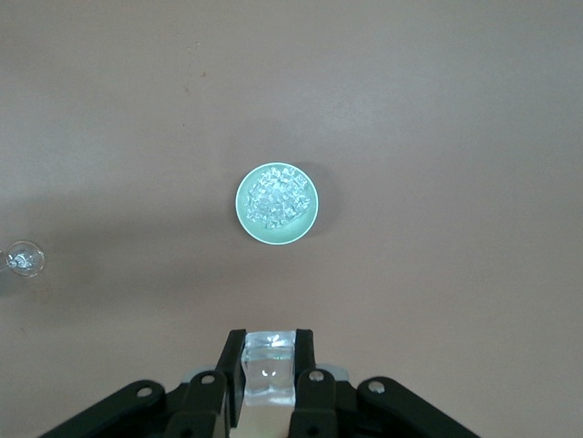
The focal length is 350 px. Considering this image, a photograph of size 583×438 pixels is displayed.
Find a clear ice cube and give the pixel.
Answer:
(268, 372)

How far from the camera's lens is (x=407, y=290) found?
654 mm

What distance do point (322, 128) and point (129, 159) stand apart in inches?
13.39

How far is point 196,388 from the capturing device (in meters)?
0.111

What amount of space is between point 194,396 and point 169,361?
66.1 centimetres

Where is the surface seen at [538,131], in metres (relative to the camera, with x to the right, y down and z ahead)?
(0.419, -0.151, 0.596)

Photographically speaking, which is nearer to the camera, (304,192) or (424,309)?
(304,192)

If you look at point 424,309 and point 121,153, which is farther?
point 424,309

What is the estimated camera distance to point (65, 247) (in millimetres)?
647

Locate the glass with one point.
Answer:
[23,259]

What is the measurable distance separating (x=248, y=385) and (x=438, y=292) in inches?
23.31

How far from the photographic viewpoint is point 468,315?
2.171 feet

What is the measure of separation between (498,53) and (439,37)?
102 millimetres

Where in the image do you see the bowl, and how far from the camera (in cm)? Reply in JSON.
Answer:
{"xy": [243, 212], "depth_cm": 59.3}

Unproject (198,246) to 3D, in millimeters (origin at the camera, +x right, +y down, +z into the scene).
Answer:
(-174, 48, 644)

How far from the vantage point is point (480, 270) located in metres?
0.644

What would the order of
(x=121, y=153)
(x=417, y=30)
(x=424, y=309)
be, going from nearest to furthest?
(x=417, y=30)
(x=121, y=153)
(x=424, y=309)

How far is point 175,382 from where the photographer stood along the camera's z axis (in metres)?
0.700

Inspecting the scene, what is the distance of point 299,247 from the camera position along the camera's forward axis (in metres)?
0.641

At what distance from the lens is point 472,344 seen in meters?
0.673
